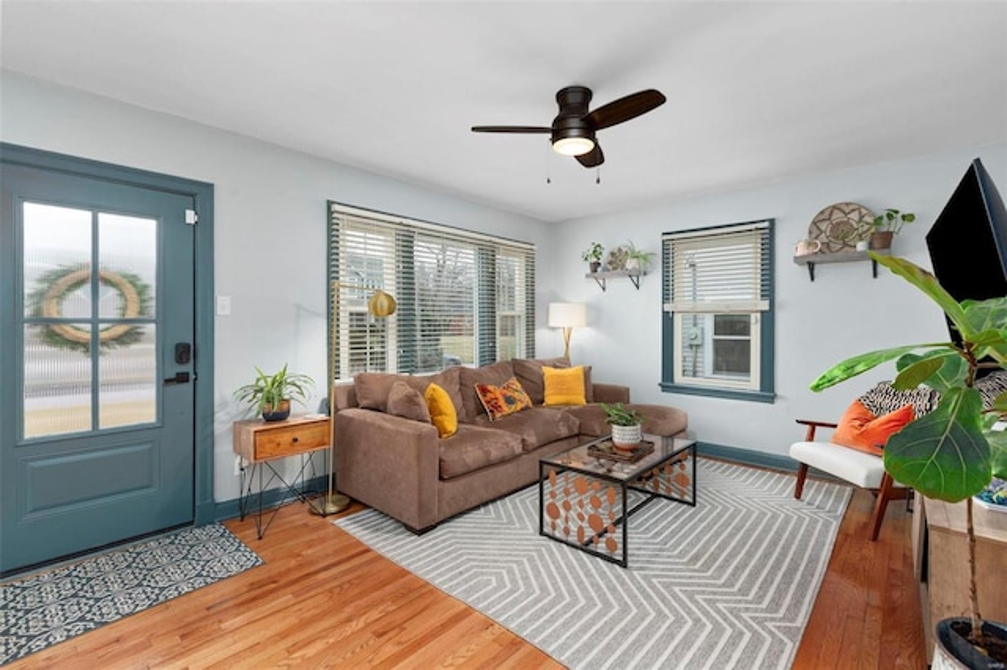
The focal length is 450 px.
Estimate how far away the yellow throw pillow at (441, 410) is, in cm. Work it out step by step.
Endpoints: (434, 382), (449, 437)
Actual span ≈ 40.7 cm
Apparent span = sqrt((449 - 434)^2 + (437 - 382)^2) = 57 px
Depth = focal length * actual span / apparent span = 450 * 40.7 / 57 = 321.3 cm
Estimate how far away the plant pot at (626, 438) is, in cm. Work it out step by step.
Endpoints: (611, 436), (642, 436)
Actual span ≈ 20.1 cm
Apparent span = 642 - 611 = 31 px
Depth = focal length * actual span / apparent span = 450 * 20.1 / 31 = 291.8 cm
